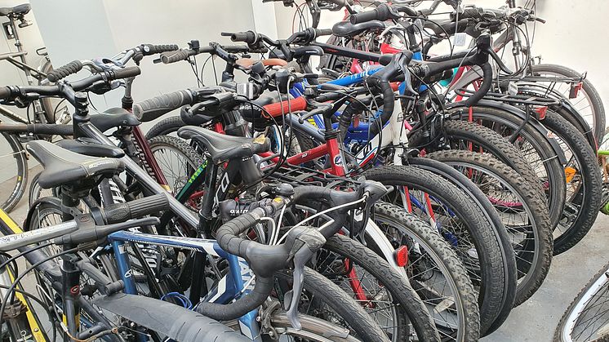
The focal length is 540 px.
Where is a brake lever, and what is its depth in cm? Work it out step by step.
Location: (300, 263)
Opposite edges: (290, 323), (311, 228)
Span in the image = √((311 − 290)² + (323 − 228)²) = 97 px
Actual span ≈ 14.3 cm
Depth = focal length × actual span ÷ span in the image = 540 × 14.3 ÷ 97 = 79.6 cm
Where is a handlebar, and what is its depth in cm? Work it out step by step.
Location: (264, 261)
Opposite edges: (228, 318), (285, 201)
Span in the image = √((285 − 228)² + (318 − 201)²) = 130 px
Actual span ≈ 19.4 cm
Depth = focal length × actual span ÷ span in the image = 540 × 19.4 ÷ 130 = 80.6 cm
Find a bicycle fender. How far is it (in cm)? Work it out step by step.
Location: (520, 116)
Opposite edges: (448, 104), (566, 157)
Span in the image = √((566 − 448)² + (157 − 104)²) = 129 px
Actual span ≈ 41.1 cm
Depth = focal length × actual span ÷ span in the image = 540 × 41.1 ÷ 129 = 172.0 cm
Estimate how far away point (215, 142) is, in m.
1.069
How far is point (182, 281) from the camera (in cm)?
130.5
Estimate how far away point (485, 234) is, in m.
1.300
